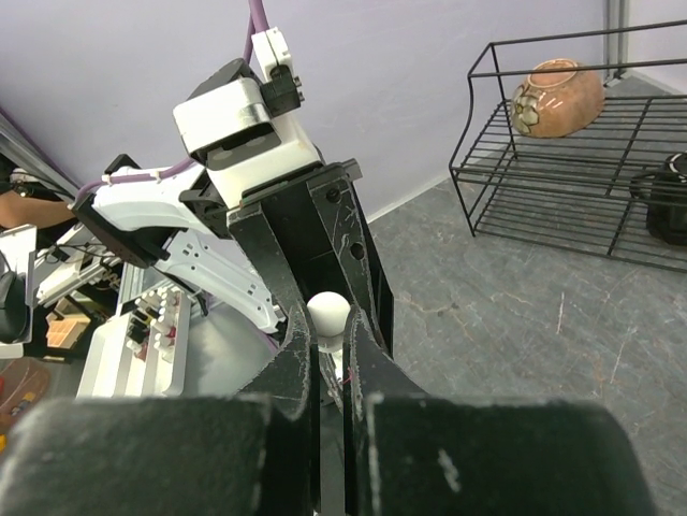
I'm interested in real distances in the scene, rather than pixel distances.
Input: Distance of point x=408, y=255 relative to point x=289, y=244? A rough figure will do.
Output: 572 mm.
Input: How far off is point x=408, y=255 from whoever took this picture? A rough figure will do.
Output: 797 mm.
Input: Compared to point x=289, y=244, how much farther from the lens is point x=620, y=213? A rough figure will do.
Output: 403 mm.
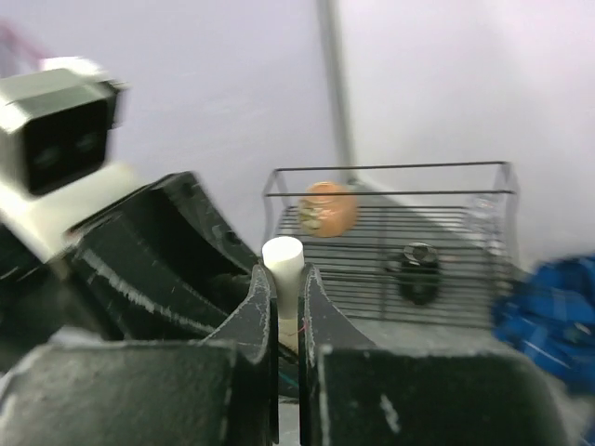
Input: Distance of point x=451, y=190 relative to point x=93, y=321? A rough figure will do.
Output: 798 mm.
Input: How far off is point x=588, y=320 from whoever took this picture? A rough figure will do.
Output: 547 mm.
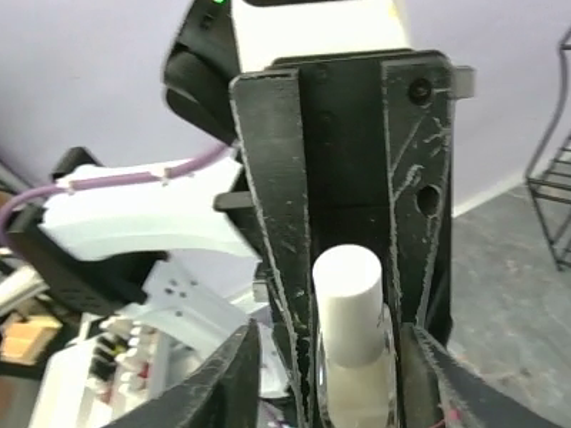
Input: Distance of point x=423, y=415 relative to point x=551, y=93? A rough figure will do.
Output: 797 mm.
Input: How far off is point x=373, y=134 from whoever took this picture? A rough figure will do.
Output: 187 mm.
